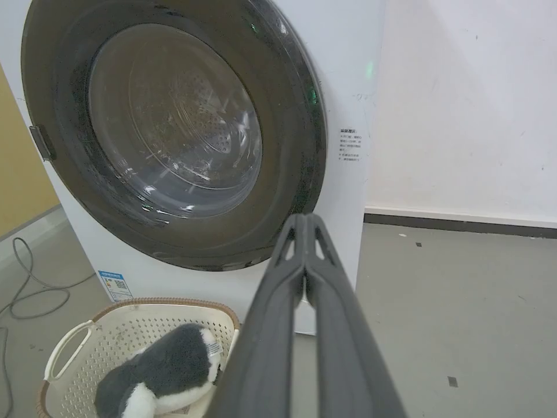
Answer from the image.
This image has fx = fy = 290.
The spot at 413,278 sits 0.800 meters from the camera.
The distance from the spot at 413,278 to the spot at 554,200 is 0.553 meters.
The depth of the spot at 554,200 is 0.830 meters.
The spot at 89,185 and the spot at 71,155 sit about 0.058 meters from each other.
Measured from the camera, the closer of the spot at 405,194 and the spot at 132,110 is the spot at 132,110.
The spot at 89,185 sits 0.532 meters from the camera.
